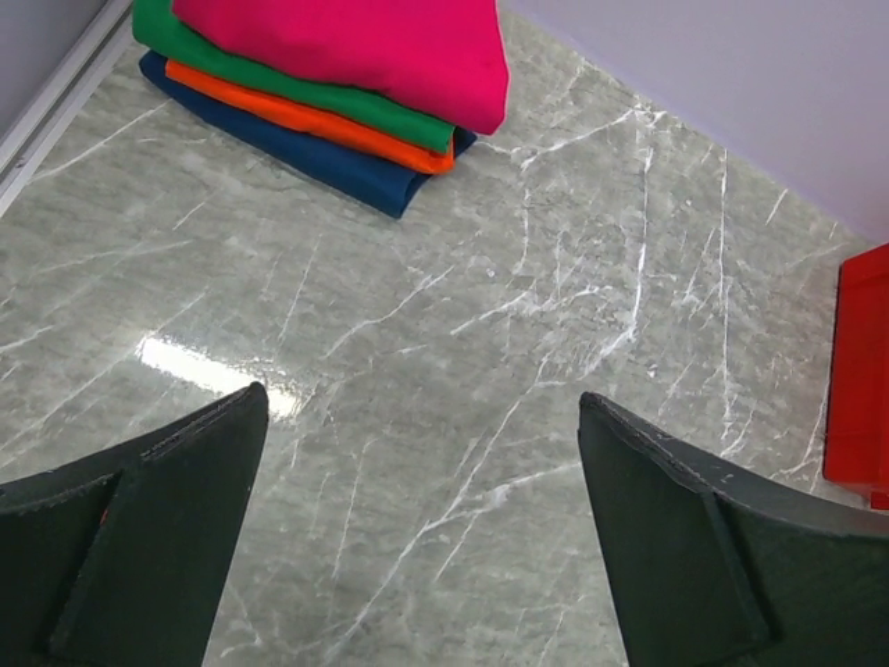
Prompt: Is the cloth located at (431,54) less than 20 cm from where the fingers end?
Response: nope

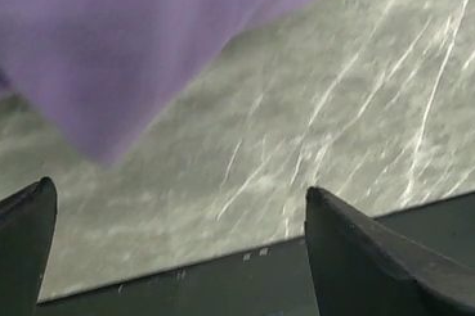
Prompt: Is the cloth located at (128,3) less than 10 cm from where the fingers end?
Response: yep

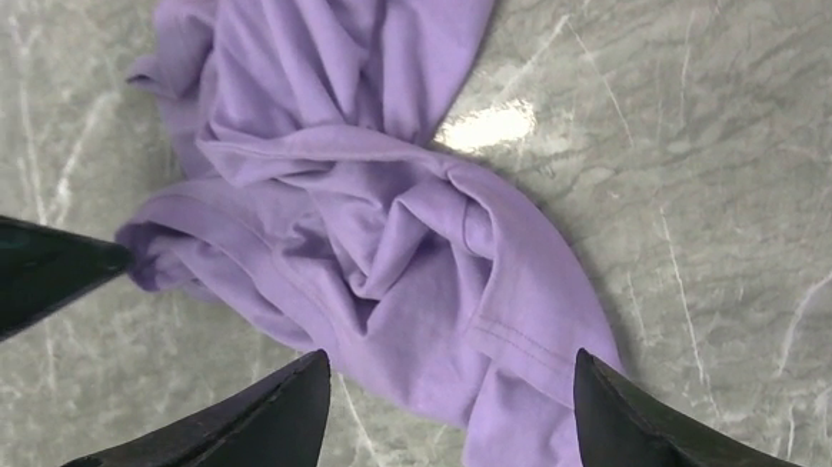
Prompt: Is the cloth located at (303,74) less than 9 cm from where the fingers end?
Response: nope

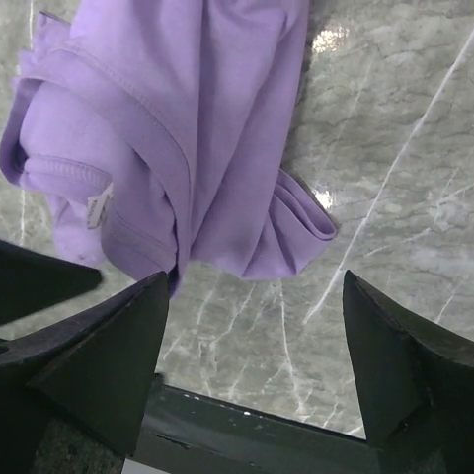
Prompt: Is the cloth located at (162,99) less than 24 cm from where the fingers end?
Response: yep

